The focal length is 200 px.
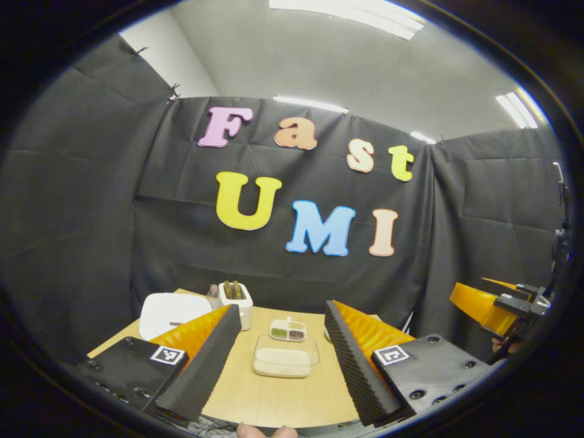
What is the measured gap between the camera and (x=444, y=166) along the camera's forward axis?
894mm

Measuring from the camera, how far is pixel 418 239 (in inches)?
41.78

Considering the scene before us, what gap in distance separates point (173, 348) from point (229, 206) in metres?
1.08

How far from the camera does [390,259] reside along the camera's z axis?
43.62 inches

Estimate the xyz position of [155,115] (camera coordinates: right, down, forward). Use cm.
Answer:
(-99.7, -88.1, 97.1)

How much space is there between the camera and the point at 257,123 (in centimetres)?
113.5

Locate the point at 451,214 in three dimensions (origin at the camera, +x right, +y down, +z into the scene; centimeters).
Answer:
(91.3, -3.5, 83.3)

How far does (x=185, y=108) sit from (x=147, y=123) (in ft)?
1.09

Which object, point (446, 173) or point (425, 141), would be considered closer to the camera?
point (446, 173)

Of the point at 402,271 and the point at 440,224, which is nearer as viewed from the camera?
the point at 440,224

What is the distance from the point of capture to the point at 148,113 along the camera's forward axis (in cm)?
88.1

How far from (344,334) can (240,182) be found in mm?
1104

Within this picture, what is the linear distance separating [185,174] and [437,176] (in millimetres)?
1620

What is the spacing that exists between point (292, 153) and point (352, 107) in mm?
2181

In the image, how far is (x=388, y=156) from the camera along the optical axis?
114.5cm

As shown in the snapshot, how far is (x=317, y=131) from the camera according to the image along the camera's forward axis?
3.763ft

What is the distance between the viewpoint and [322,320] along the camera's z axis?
944mm

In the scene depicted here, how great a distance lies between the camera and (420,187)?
109.5cm

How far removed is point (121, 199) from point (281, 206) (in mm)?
1015

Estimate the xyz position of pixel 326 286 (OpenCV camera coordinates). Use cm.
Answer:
(21.4, 47.0, 111.1)
